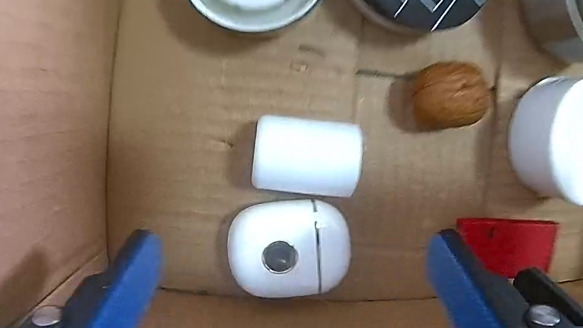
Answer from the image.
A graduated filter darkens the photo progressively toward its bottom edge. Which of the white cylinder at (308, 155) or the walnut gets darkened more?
The white cylinder.
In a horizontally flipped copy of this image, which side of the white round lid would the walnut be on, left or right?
Right.
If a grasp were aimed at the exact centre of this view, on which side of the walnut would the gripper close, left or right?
Left.
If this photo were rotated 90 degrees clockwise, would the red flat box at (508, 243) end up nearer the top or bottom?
Bottom.
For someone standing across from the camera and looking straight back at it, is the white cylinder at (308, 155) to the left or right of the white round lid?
Right.
